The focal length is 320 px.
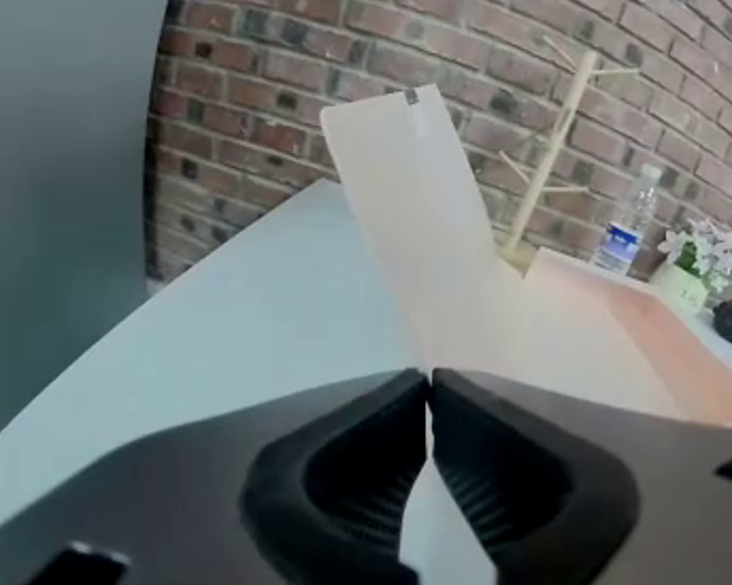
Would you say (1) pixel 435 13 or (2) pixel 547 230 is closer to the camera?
(1) pixel 435 13

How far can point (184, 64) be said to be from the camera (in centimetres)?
47.3

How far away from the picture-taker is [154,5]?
33.7cm

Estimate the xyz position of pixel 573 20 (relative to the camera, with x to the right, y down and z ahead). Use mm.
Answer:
(323, -427, 324)

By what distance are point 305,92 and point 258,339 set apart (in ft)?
1.42

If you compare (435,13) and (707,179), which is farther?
(707,179)

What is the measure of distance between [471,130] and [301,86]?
0.983 feet

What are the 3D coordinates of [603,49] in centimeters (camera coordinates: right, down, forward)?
(38.5, -38.9, 33.8)

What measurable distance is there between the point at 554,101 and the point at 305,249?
1.511 ft

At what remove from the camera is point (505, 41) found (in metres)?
0.37

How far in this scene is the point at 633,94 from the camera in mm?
365

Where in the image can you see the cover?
(418, 224)

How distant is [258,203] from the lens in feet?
1.97

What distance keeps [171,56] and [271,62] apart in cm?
21.4

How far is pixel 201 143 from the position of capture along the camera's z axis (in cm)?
55.3

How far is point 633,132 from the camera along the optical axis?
0.40m

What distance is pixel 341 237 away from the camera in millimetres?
403
